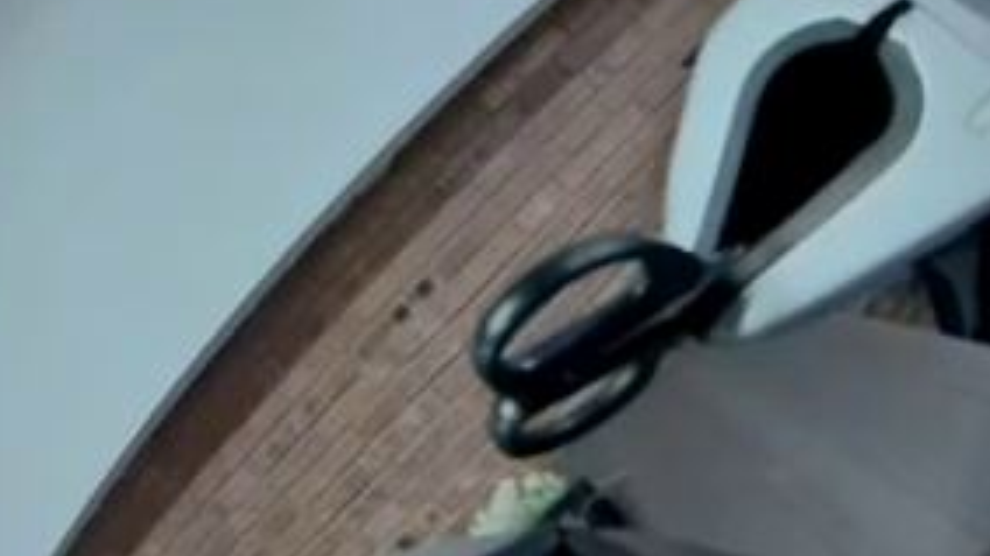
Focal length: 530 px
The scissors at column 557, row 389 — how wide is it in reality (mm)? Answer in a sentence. The width across the scissors at column 557, row 389 works out to 61 mm.
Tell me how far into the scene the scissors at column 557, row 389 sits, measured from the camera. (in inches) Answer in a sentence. In camera coordinates, the scissors at column 557, row 389 has a depth of 4.9 in.
